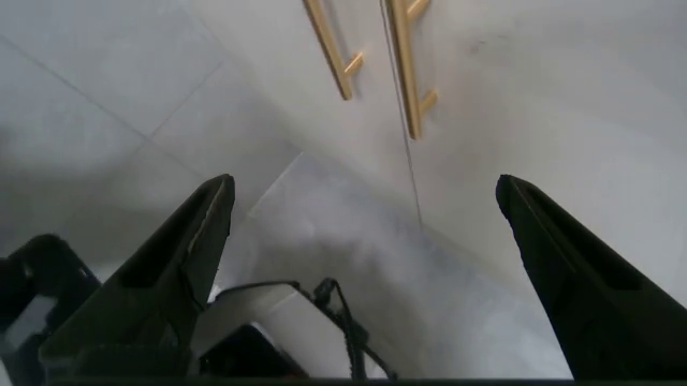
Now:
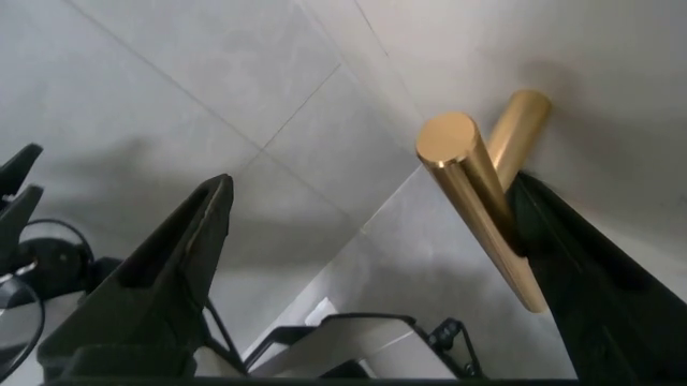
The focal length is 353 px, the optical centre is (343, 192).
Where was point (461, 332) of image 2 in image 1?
[335, 288]
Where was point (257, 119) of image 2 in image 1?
[141, 110]
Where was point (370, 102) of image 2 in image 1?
[253, 96]
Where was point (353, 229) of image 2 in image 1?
[241, 214]
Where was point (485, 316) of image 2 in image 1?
[357, 276]
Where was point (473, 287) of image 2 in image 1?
[347, 254]
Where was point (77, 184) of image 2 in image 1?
out of view
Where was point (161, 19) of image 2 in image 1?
[30, 6]
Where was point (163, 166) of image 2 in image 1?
[34, 157]
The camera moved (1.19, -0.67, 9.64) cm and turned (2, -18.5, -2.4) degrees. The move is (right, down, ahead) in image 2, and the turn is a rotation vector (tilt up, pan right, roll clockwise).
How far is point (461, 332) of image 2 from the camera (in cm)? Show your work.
Match in image 1: (335, 288)
Lens distortion: small
Without the rotation = (335, 288) rotated by (-2, 18.5, 2.4) degrees = (448, 308)
Disparity in y = 308 - 332 = -24 px
Pixels from centre = 308 - 192 = 116 px
Depth = (focal length * move down - pixels from centre * move ahead) / disparity = (353 * (-0.67) - 116 * 9.64) / (-24) = (-236.51 - 1118.24) / (-24) = -1354.75 / (-24) = 56.4 cm
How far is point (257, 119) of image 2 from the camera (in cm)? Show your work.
Match in image 1: (141, 110)
Lens distortion: small
Without the rotation = (141, 110) rotated by (-2, 18.5, 2.4) degrees = (276, 126)
Disparity in x = 276 - 257 = 19 px
Pixels from centre = 276 - 343 = -67 px
Depth = (focal length * move right - pixels from centre * move ahead) / disparity = (353 * 1.19 - (-67) * 9.64) / 19 = (420.07 - (-645.88)) / 19 = 1065.95 / 19 = 56.1 cm
